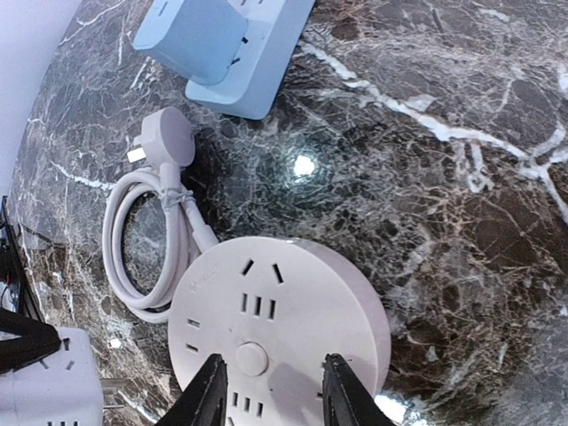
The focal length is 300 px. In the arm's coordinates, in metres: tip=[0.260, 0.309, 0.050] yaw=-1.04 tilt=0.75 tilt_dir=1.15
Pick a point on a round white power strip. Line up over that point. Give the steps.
Round white power strip: at (284, 301)
Where the gripper would land: (292, 358)
Offset right in the picture ≈ -0.003 m
Offset up in the picture ≈ 0.022 m
Picture right, in the arm's axes = (cos(yaw), sin(yaw)) = (cos(-1.04), sin(-1.04)) = (0.506, -0.862)
Picture up, in the arm's axes = (-sin(yaw), cos(yaw)) = (0.862, 0.506)
Move = offset right * picture right + offset up * picture up = -0.003 * (0.506, -0.862) + 0.022 * (0.862, 0.506) = (0.017, 0.014) m
Goal = tip + move = (0.260, 0.309) + (0.017, 0.014) = (0.277, 0.323) m
Distance to move = sqrt(0.017^2 + 0.014^2) = 0.022 m
Already lined up (within 0.02 m)? 0.022 >= 0.02, so no
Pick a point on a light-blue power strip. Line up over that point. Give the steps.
Light-blue power strip: at (223, 44)
Where the gripper would land: (292, 358)
Offset right in the picture ≈ -0.030 m
Offset up in the picture ≈ 0.137 m
Picture right, in the arm's axes = (cos(yaw), sin(yaw)) = (cos(-1.04), sin(-1.04)) = (0.506, -0.862)
Picture up, in the arm's axes = (-sin(yaw), cos(yaw)) = (0.862, 0.506)
Move = offset right * picture right + offset up * picture up = -0.030 * (0.506, -0.862) + 0.137 * (0.862, 0.506) = (0.103, 0.095) m
Goal = tip + move = (0.260, 0.309) + (0.103, 0.095) = (0.363, 0.404) m
Distance to move = sqrt(0.103^2 + 0.095^2) = 0.140 m
Already lined up (within 0.02 m)? 0.140 >= 0.02, so no
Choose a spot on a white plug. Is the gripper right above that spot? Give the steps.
White plug: at (160, 137)
Where the gripper would land: (292, 358)
Offset right in the picture ≈ -0.073 m
Offset up in the picture ≈ 0.099 m
Picture right, in the arm's axes = (cos(yaw), sin(yaw)) = (cos(-1.04), sin(-1.04)) = (0.506, -0.862)
Picture up, in the arm's axes = (-sin(yaw), cos(yaw)) = (0.862, 0.506)
Move = offset right * picture right + offset up * picture up = -0.073 * (0.506, -0.862) + 0.099 * (0.862, 0.506) = (0.048, 0.113) m
Goal = tip + move = (0.260, 0.309) + (0.048, 0.113) = (0.308, 0.422) m
Distance to move = sqrt(0.048^2 + 0.113^2) = 0.123 m
Lined up (within 0.02 m)? 0.123 >= 0.02, so no
